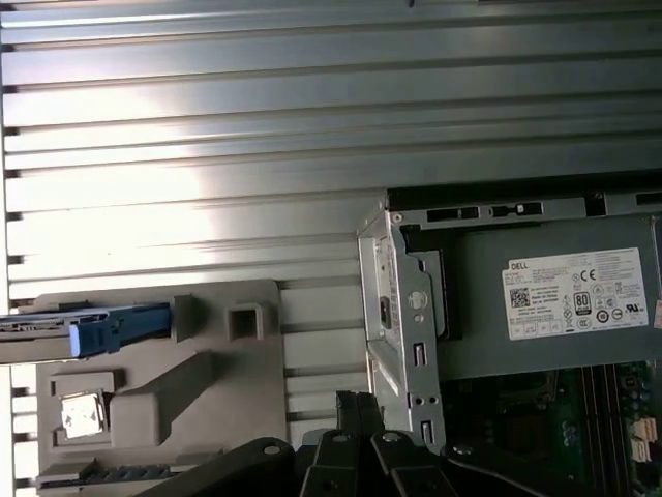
does the camera sit more than 7in from the grey holder seen at (259, 373)
Format: JSON
=> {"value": true}
does the camera sit more than 5in from the computer case seen at (414, 311)
Format: JSON
=> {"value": true}
does the camera sit more than 30in from the spot at pixel (590, 129)
Format: JSON
=> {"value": false}
